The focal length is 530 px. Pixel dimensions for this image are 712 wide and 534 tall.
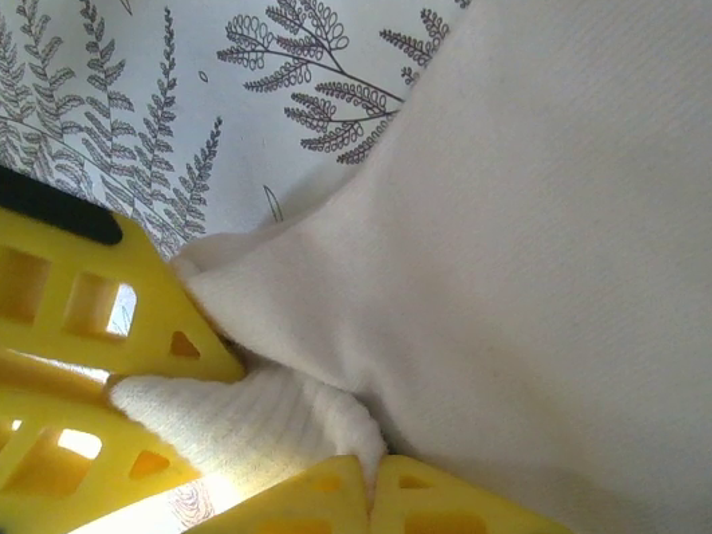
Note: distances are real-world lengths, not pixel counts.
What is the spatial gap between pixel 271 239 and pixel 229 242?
0.41 inches

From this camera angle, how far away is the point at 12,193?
0.251 ft

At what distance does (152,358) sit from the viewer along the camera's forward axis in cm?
8.9

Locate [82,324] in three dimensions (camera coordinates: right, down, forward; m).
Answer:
(-0.044, 0.009, 0.085)

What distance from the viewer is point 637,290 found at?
7.1cm

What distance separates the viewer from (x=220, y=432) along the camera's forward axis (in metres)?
0.09

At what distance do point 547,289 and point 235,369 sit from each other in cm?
5.8

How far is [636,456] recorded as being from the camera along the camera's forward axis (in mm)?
74

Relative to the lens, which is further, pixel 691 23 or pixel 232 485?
pixel 232 485

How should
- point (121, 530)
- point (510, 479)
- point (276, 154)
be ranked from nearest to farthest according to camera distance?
1. point (510, 479)
2. point (276, 154)
3. point (121, 530)

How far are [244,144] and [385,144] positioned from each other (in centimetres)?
3.9

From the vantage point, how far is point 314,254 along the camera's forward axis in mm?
96

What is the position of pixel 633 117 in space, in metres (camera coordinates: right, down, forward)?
(0.036, -0.019, 0.068)

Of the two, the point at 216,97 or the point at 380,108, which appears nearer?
the point at 380,108

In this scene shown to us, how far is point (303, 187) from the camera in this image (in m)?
0.11

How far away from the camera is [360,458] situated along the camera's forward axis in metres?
0.09

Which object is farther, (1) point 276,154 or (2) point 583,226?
(1) point 276,154

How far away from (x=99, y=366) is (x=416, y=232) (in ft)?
0.18

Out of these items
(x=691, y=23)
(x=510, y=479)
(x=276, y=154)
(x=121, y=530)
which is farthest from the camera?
(x=121, y=530)

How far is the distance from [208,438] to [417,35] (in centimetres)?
7.5

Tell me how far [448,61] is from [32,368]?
8.0 cm

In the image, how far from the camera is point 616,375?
0.07 meters

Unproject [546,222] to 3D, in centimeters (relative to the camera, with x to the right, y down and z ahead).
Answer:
(2.7, -0.6, 7.5)
